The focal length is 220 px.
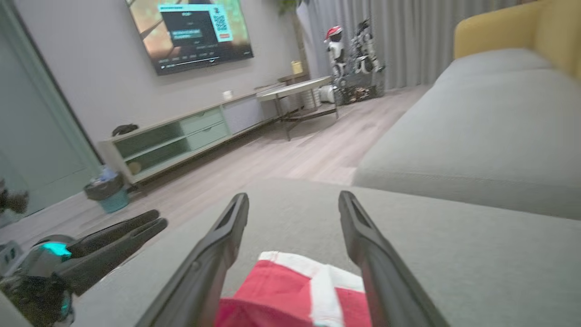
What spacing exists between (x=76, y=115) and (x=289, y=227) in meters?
2.212

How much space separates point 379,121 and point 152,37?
216.2 cm

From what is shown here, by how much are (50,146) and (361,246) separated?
2.804 metres

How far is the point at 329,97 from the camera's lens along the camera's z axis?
3456mm

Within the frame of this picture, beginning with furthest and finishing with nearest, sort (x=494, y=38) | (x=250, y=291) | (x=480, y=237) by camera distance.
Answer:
(x=494, y=38), (x=480, y=237), (x=250, y=291)

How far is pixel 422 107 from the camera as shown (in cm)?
85.0

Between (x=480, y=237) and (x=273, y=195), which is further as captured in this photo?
(x=273, y=195)

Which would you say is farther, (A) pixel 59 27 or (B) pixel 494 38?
(B) pixel 494 38

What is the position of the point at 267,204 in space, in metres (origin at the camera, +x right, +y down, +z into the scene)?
(-0.049, 0.047, 0.460)

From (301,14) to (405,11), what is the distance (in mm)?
1435

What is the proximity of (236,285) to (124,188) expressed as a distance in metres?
1.977

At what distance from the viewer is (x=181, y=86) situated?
2.237 metres

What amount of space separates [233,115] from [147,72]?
2.759 ft

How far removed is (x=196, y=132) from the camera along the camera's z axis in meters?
2.115

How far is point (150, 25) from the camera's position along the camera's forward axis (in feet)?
6.245

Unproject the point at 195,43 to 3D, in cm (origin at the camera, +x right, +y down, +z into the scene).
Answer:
(-95.4, -138.8, 221.7)

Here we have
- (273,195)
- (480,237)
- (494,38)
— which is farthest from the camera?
(494,38)

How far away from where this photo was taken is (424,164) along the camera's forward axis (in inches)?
19.58

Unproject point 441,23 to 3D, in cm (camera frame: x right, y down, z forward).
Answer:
(188.4, -197.6, 269.2)

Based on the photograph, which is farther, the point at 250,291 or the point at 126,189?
the point at 126,189

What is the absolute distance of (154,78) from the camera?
80.75 inches

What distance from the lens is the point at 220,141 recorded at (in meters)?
2.290

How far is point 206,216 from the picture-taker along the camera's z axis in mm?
489
